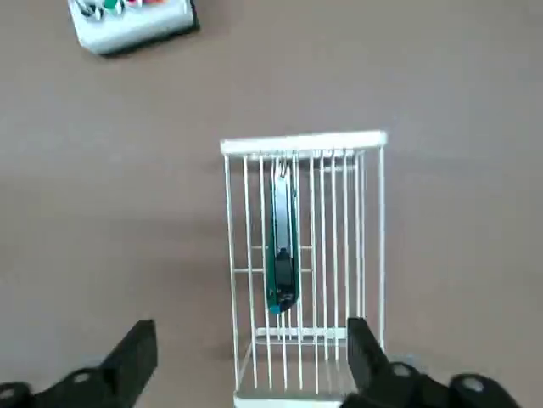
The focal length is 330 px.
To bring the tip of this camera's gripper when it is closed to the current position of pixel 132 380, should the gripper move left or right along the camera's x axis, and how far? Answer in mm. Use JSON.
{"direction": "left", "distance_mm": 41}

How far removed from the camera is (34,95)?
1.825ft

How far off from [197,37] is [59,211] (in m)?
0.38

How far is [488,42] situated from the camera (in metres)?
0.48

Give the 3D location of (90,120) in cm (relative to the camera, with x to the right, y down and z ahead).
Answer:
(-30.8, -14.4, 55.1)

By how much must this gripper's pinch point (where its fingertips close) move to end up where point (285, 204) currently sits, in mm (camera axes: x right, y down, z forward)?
(23, -56, 217)

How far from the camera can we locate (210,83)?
1.731ft

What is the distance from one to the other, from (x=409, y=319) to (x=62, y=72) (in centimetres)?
70.6

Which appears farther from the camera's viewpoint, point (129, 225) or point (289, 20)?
point (129, 225)

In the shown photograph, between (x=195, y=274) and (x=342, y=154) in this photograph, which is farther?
(x=195, y=274)

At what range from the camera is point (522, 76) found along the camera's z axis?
1.585 feet

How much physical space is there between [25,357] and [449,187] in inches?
31.29

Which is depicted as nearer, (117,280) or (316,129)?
(316,129)

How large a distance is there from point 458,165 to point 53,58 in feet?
2.24

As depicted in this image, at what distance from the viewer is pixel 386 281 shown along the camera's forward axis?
1.736 ft

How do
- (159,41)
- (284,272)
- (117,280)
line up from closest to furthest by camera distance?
(284,272), (159,41), (117,280)

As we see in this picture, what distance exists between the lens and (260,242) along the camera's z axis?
0.54 metres

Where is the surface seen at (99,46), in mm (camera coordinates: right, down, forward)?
(-261, -240, 492)

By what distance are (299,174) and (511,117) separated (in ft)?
1.07

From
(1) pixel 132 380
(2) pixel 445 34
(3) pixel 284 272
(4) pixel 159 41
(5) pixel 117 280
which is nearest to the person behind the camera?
(1) pixel 132 380

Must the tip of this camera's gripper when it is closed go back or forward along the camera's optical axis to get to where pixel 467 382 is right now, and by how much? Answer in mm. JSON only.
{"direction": "back", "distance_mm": 66}

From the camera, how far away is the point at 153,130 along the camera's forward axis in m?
0.54

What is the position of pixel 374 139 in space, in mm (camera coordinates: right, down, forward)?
(106, -68, 341)

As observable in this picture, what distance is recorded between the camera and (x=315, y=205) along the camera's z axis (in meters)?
0.53

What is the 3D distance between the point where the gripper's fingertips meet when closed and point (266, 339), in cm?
43.0

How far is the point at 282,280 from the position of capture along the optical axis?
0.37 meters

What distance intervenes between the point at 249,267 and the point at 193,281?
0.10 meters
